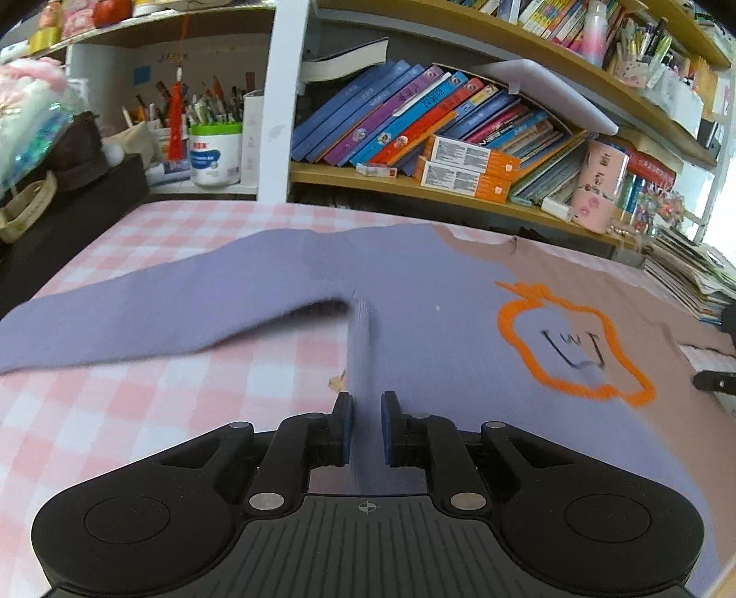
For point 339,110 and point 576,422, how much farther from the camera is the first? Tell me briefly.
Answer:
Around 275 millimetres, I think.
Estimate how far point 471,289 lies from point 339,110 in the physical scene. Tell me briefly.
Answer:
Straight line: 352 millimetres.
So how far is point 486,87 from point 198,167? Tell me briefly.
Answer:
Just about 471 millimetres.
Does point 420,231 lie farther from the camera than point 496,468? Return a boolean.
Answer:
True
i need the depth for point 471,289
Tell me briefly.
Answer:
Looks like 293 millimetres.
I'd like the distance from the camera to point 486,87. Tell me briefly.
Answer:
Looks like 439 millimetres.
